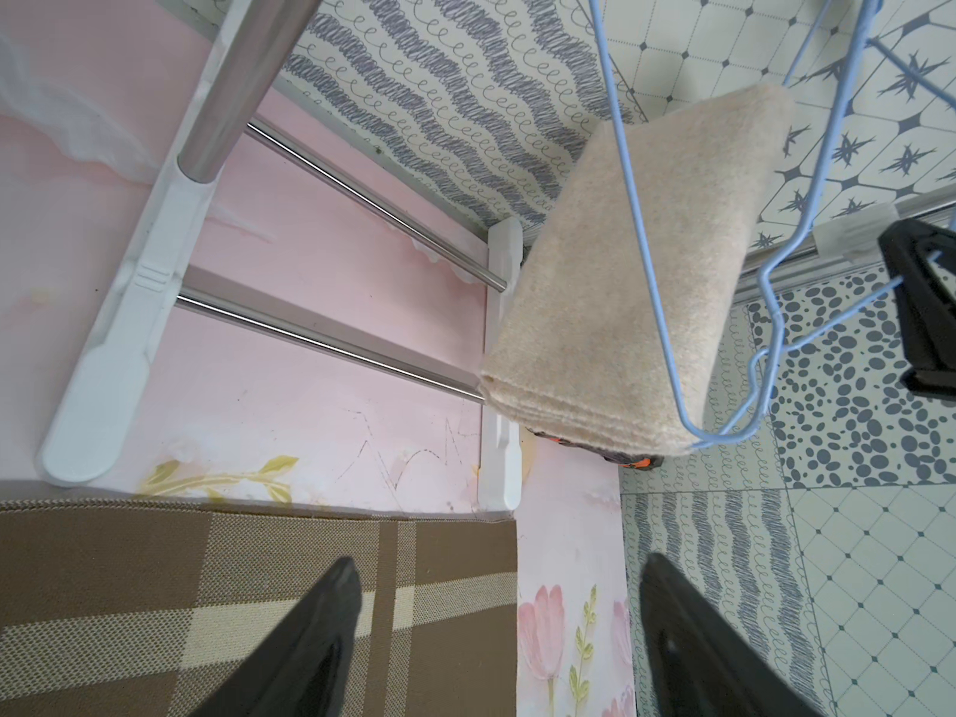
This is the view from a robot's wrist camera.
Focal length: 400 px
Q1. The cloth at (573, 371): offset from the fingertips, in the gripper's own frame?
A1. Right by 2.1 inches, down by 2.4 inches, forward by 7.8 inches.

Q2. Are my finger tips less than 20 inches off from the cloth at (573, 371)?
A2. Yes.

